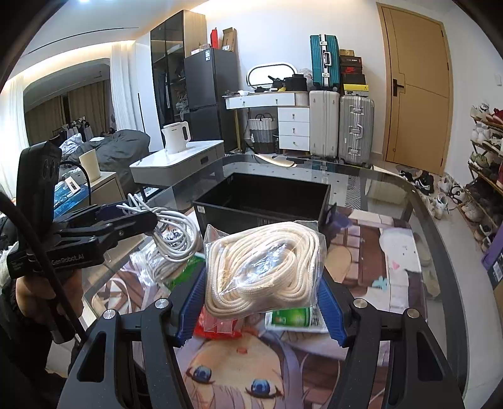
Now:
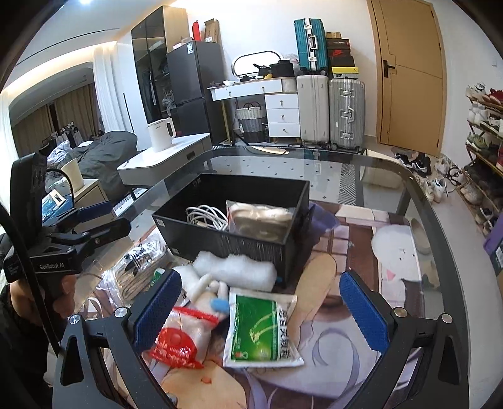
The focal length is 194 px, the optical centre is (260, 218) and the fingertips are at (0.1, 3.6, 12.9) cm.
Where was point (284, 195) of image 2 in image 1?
[309, 195]
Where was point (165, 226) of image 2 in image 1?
[205, 213]
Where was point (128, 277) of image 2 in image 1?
[159, 259]
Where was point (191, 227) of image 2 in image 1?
[236, 212]
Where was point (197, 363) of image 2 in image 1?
[236, 332]
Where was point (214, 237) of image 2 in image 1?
[257, 221]
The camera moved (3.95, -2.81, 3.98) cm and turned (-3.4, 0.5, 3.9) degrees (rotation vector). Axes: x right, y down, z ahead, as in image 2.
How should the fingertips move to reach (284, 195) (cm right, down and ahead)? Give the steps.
Match in image 1: (309, 195)
Lens distortion: small
Without the rotation = (309, 195) rotated by (3.4, -0.5, -3.9) degrees = (306, 180)
Disparity in x = 306 - 284 = 22 px
Pixels from centre = 306 - 260 = 46 px
Depth = (focal length * move right - pixels from centre * move ahead) / disparity = (194 * 3.95 - 46 * 3.98) / 22 = (766.3 - 183.08) / 22 = 583.22 / 22 = 26.5 cm
Right of the camera = (x - centre x) * depth / focal length = (284 - 260) * 26.5 / 194 = 3.3 cm
Down from the camera = (y - centre y) * depth / focal length = (195 - 218) * 26.5 / 194 = -3.1 cm
From the fingertips = (right, down, depth) - fingertips = (3.3, -3.1, 26.5) - (0.1, 3.6, 12.9) = (3.2, -6.7, 13.6) cm
Between the fingers? no
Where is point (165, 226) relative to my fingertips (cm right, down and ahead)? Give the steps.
Match in image 1: (205, 213)
Lens distortion: too large to triangulate
Depth ~ 22.0 cm
Right of the camera ~ -11.9 cm
Down from the camera ~ 1.0 cm
From the fingertips = (right, down, depth) - fingertips = (-11.9, 1.0, 22.0) - (0.1, 3.6, 12.9) = (-12.0, -2.6, 9.1) cm
Between the fingers? no
